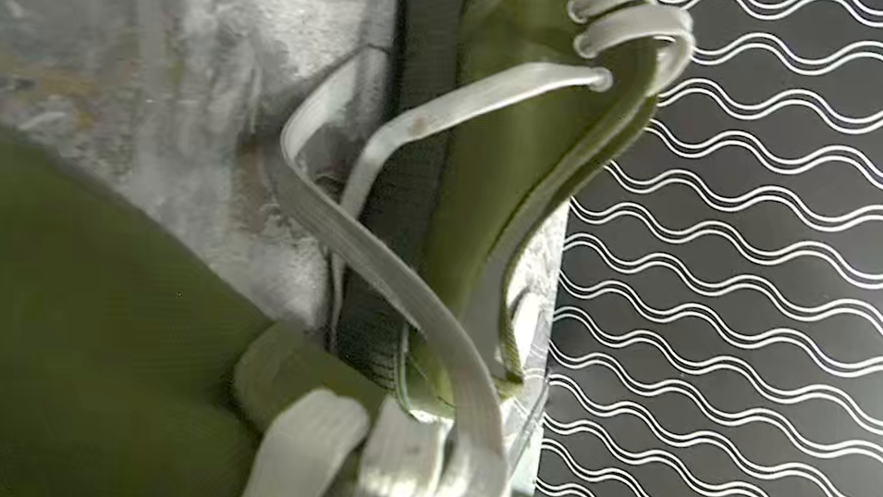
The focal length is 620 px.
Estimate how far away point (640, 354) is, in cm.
68.5
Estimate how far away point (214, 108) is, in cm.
16.1
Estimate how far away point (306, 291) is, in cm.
21.9
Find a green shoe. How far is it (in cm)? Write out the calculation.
Location: (548, 48)
Edge pixels: (403, 18), (676, 75)
Apparent span = √((676 - 403)² + (75 - 18)²) = 279 px
True span ≈ 9.5 cm
Distance = focal length · true span / apparent span = 620 · 9.5 / 279 = 21.1 cm
